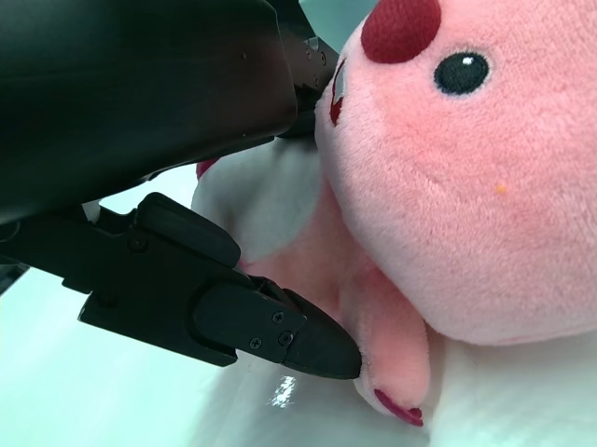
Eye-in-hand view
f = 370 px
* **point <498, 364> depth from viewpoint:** 11.1 centimeters
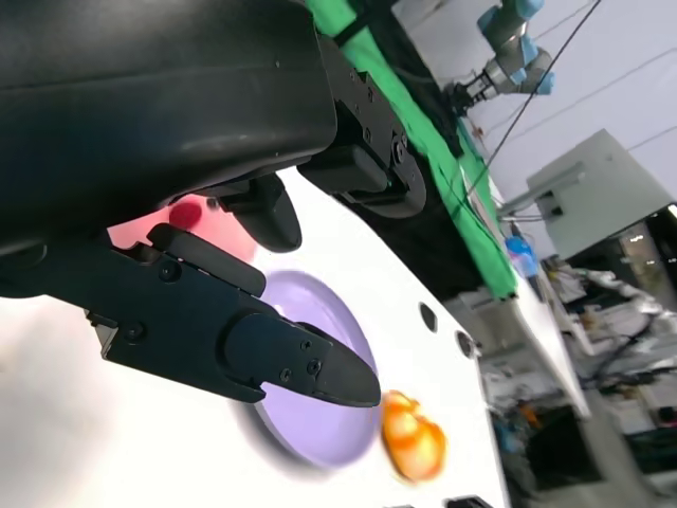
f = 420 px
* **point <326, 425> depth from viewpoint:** 41.8 centimeters
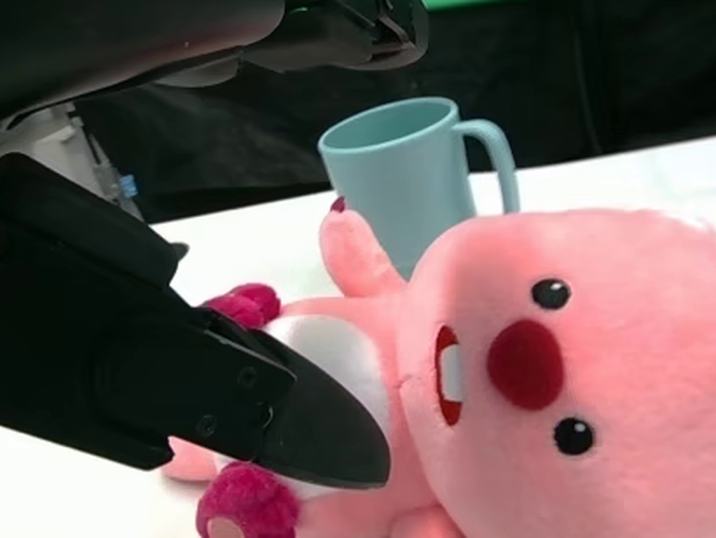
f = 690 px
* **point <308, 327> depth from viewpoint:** 19.8 centimeters
